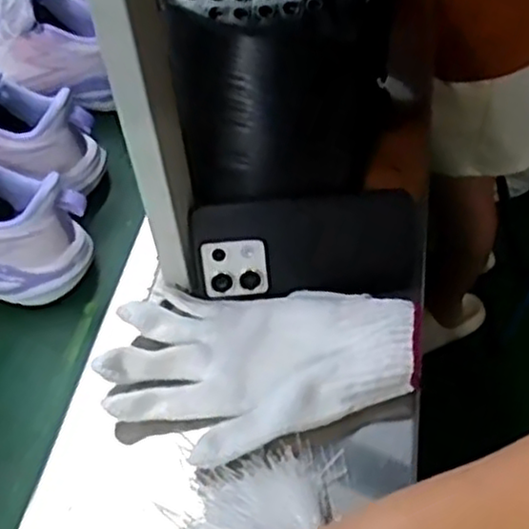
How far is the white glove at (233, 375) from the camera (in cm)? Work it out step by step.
Edges: (92, 367), (411, 383)
Physical span across the line of sight ~ 21.7 cm
Span in the image = sqrt((411 - 92)**2 + (383 - 367)**2) = 319 px
Focal length ~ 700 px
Depth = focal length * physical span / span in the image = 700 * 21.7 / 319 = 47.6 cm
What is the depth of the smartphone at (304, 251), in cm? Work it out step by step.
Edges: (190, 247), (420, 241)
Physical span across the line of sight ~ 17.3 cm
Span in the image = sqrt((420 - 190)**2 + (247 - 241)**2) = 230 px
Depth = focal length * physical span / span in the image = 700 * 17.3 / 230 = 52.7 cm
